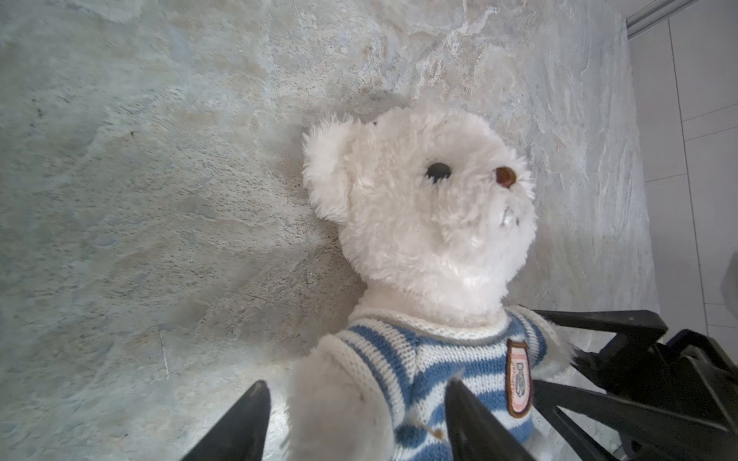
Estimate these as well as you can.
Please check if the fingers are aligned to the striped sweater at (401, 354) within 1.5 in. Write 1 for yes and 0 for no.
1
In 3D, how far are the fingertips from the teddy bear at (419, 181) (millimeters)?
94 mm
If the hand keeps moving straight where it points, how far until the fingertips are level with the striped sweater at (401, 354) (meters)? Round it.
0.02 m
